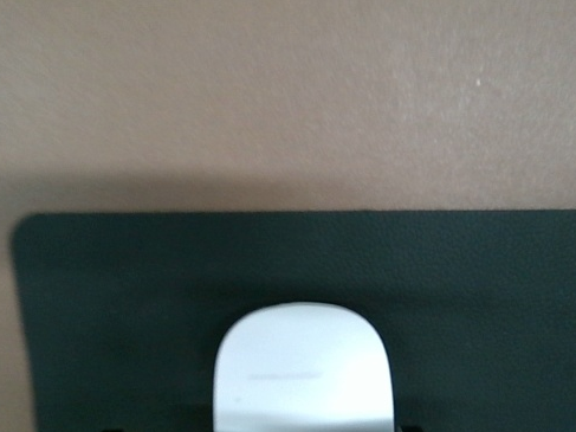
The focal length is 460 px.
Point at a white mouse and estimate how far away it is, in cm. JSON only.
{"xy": [304, 418], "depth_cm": 14.9}
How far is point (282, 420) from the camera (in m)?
0.15
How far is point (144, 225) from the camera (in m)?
0.15
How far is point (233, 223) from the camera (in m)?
0.15
